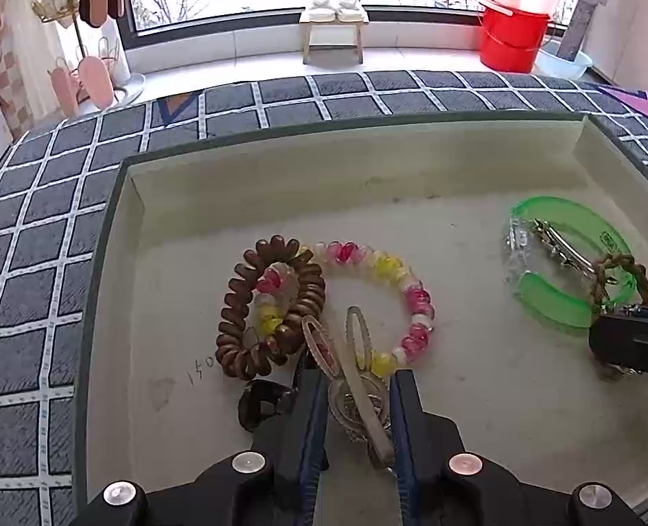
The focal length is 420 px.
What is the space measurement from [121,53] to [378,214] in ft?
5.986

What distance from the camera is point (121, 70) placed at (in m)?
1.549

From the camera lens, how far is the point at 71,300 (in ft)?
0.605

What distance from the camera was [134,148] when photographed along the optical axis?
10.61 inches

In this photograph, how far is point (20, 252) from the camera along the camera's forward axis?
8.12 inches

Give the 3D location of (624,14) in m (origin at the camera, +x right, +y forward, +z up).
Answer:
(1.332, 1.318, 1.163)

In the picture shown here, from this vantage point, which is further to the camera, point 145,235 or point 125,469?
point 145,235

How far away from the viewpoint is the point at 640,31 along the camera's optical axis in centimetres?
126.0

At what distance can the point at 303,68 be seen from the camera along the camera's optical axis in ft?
5.332

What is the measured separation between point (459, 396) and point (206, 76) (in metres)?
1.772

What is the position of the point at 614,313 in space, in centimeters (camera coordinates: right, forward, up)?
(11.4, 13.8, -1.9)

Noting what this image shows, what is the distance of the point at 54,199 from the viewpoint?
0.236 metres

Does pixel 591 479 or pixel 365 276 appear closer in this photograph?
pixel 591 479

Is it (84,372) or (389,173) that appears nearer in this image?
(84,372)

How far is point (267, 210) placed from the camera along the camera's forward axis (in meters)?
0.215

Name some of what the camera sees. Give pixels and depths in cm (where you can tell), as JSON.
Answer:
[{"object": "silvery trinket", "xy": [351, 409], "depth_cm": 13.4}, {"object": "brown coil hair tie", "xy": [245, 320]}, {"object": "pale hair clip", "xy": [362, 354]}, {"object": "green bangle", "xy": [553, 300]}, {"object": "braided brown ring", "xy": [618, 272]}, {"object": "pink-and-yellow bead bracelet", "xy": [410, 300]}]

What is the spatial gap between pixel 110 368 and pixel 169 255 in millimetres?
70

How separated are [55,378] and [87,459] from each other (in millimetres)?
69
